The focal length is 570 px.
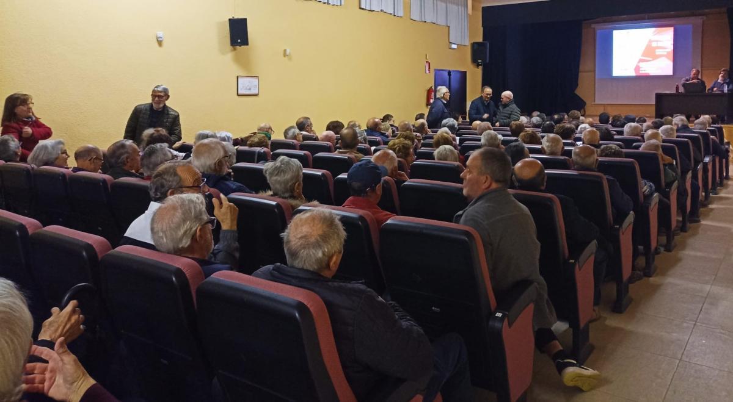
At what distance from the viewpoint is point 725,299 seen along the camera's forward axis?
362cm

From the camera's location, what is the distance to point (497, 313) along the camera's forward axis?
6.93 feet

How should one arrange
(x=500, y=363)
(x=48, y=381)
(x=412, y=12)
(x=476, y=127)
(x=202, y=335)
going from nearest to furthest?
1. (x=48, y=381)
2. (x=202, y=335)
3. (x=500, y=363)
4. (x=476, y=127)
5. (x=412, y=12)

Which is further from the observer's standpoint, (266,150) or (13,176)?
(266,150)

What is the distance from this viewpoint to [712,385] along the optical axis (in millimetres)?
2604

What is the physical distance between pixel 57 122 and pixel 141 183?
4.22m

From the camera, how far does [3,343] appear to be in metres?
0.96

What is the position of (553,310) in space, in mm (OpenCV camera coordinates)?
(836, 489, 2564)

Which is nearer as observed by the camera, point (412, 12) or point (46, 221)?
point (46, 221)

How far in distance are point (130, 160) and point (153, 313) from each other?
249cm

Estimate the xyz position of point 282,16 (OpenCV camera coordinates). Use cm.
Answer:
(-134, -295, 913)

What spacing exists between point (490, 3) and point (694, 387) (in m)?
12.9

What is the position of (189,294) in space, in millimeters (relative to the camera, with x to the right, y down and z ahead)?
(-514, 271, 1664)

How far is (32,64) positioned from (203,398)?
580 centimetres

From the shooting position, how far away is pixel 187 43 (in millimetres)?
7824

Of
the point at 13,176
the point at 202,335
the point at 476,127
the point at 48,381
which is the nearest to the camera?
the point at 48,381

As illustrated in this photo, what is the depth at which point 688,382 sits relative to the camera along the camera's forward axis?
8.66 feet

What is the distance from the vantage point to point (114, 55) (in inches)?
277

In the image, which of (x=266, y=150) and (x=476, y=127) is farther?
(x=476, y=127)

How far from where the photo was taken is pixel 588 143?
4.88m

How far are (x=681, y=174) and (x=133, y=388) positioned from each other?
508 cm

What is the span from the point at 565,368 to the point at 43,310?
2.23 m

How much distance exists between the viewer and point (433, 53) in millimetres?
13023
